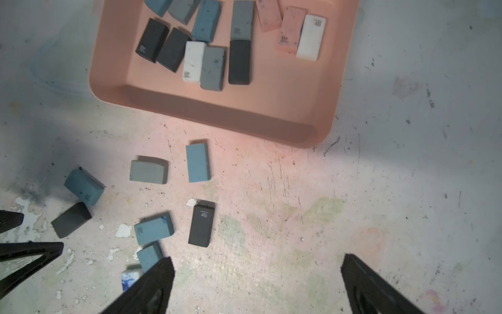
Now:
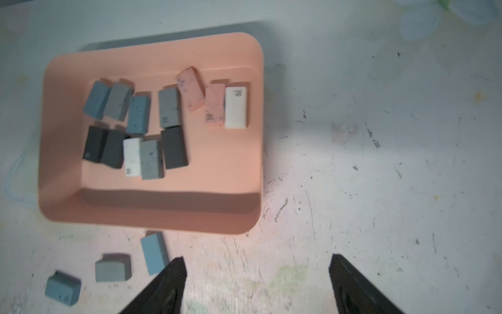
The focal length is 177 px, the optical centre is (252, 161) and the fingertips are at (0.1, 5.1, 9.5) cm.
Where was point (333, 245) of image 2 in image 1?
[373, 186]
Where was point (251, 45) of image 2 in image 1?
out of view
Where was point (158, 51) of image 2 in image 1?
out of view
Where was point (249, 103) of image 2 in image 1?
[323, 36]
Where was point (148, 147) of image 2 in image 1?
[214, 54]
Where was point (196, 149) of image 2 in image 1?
[260, 70]
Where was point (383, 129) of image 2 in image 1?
[441, 92]
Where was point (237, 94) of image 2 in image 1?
[317, 24]
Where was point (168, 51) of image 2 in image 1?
out of view
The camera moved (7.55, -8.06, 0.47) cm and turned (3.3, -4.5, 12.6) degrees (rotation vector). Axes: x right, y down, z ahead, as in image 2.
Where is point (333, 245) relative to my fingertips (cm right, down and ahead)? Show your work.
Same point in image 1: (373, 186)
Lens distortion: small
With the camera's turn undone = (373, 186) rotated by (-3.3, 4.5, -12.6) degrees = (399, 168)
Disparity in y = 168 − 245 = -77 px
Pixels from centre = 168 − 161 = 7 px
Depth = (focal length × move down − pixels from centre × move ahead) ÷ disparity = (177 × (-8.06) − 7 × 0.47) ÷ (-77) = (-1426.62 − 3.29) ÷ (-77) = -1429.91 ÷ (-77) = 18.6 cm
Right of the camera ≈ 8.5 cm
Down from the camera ≈ 8.2 cm
Offset = (right, down, depth) − fingertips = (8.5, 8.2, 18.6) − (0.1, 5.1, 9.5) = (8.4, 3.1, 9.1) cm
Between the fingers? no
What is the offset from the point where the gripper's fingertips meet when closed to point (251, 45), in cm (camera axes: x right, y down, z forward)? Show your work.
Same point in image 1: out of view, so can't triangulate
Estimated depth ≈ 19.7 cm
Right of the camera ≈ -0.1 cm
Down from the camera ≈ -12.1 cm
Offset = (right, down, depth) − fingertips = (-0.1, -12.1, 19.7) − (0.1, 5.1, 9.5) = (-0.2, -17.2, 10.2) cm
Between the fingers? no
